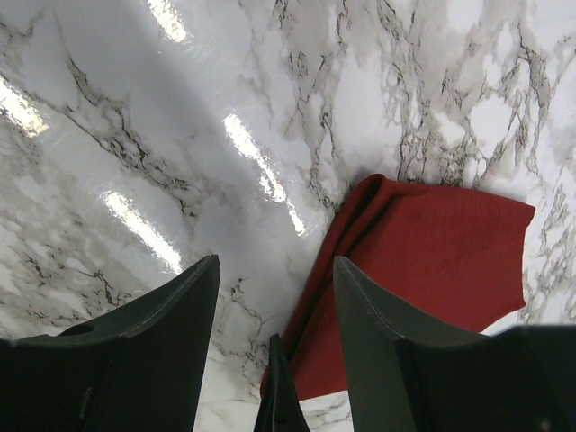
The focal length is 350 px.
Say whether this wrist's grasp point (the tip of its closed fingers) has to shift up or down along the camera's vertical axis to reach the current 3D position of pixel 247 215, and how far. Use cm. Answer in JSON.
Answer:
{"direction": "up", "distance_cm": 2.2}

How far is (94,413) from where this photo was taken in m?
0.060

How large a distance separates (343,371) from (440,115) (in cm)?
25.8

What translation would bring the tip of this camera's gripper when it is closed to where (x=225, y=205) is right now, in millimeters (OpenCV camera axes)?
(-35, -28, 74)

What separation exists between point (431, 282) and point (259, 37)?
0.281 metres

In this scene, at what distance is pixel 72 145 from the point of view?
0.565ft

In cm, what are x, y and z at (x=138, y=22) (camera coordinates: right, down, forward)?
(-6.9, -9.0, 15.9)

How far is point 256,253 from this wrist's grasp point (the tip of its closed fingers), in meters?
0.103

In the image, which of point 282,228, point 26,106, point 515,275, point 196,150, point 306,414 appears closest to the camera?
point 26,106

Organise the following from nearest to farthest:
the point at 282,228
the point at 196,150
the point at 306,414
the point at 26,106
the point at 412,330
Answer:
the point at 412,330
the point at 26,106
the point at 196,150
the point at 282,228
the point at 306,414

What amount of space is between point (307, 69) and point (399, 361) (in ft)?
0.586

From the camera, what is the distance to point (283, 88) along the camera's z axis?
201 mm

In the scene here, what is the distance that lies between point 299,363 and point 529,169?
28.2 centimetres

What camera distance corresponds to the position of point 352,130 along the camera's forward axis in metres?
0.233

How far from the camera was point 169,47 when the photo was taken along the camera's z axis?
168 mm

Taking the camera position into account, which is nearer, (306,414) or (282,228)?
(282,228)

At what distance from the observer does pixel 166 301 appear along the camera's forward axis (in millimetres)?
95

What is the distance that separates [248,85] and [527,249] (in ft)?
1.272

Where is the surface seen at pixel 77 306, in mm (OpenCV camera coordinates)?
(-131, 53, 215)

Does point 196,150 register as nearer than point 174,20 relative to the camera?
No

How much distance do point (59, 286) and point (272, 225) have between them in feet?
0.438

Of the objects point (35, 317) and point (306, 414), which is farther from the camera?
point (306, 414)

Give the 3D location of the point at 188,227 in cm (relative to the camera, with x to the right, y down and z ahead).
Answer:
(-6.3, 0.4, 21.9)

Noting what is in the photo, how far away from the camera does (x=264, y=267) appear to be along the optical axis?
260 mm

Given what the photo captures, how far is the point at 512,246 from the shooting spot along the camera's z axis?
1.254ft

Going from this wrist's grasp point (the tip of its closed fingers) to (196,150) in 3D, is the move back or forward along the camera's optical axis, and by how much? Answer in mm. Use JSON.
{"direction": "forward", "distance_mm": 49}

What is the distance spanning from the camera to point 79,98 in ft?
0.538
